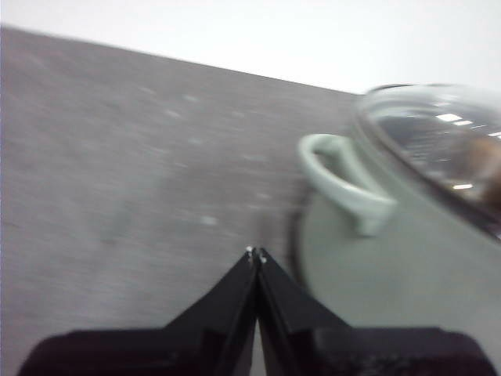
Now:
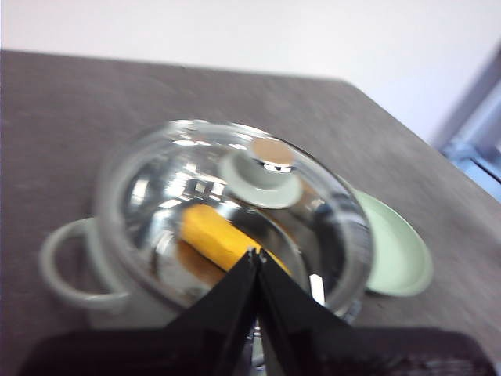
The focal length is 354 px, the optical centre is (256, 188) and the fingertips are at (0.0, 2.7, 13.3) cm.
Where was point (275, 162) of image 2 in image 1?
out of view
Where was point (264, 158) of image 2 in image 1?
out of view
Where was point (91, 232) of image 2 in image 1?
[344, 147]
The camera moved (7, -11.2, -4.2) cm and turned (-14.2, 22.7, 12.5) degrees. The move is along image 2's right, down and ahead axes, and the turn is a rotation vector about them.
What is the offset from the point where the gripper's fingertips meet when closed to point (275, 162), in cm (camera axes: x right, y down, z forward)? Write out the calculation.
In image 1: out of view, so can't triangulate
Estimated depth ~ 26.6 cm
Right of the camera = (x - centre x) * depth / focal length = (275 - 256) * 26.6 / 354 = 1.4 cm
Down from the camera = (y - centre y) * depth / focal length = (162 - 188) * 26.6 / 354 = -2.0 cm
Offset = (right, down, depth) - fingertips = (1.4, -2.0, 26.6) - (0.0, 2.7, 13.3) = (1.4, -4.7, 13.3) cm
Between the fingers? no
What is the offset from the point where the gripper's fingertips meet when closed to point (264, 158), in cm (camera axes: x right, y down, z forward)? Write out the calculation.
In image 1: out of view, so can't triangulate
Estimated depth ~ 26.7 cm
Right of the camera = (x - centre x) * depth / focal length = (264 - 256) * 26.7 / 354 = 0.6 cm
Down from the camera = (y - centre y) * depth / focal length = (158 - 188) * 26.7 / 354 = -2.3 cm
Offset = (right, down, depth) - fingertips = (0.6, -2.3, 26.7) - (0.0, 2.7, 13.3) = (0.6, -5.0, 13.4) cm
Between the fingers? no
